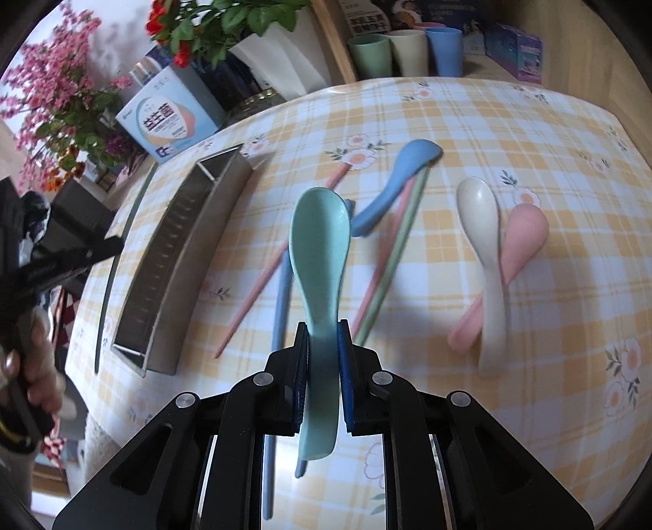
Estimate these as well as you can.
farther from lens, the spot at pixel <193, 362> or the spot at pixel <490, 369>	The spot at pixel <193, 362>.
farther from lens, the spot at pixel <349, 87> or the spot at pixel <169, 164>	The spot at pixel <169, 164>.
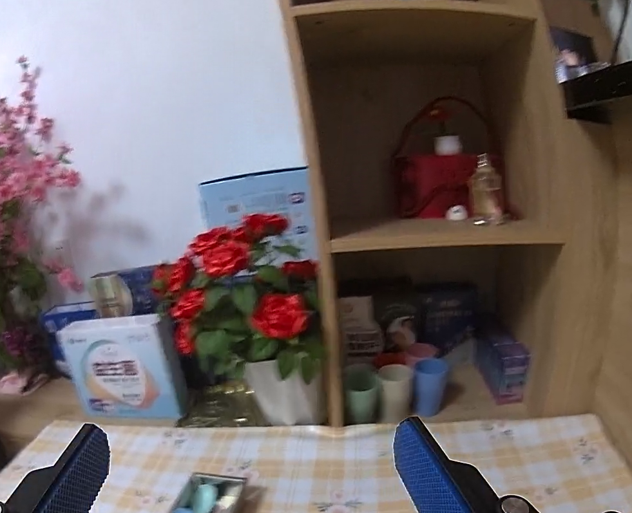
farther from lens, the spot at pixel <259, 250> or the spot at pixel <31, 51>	The spot at pixel <31, 51>.
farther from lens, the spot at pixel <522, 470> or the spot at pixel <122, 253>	The spot at pixel <122, 253>.
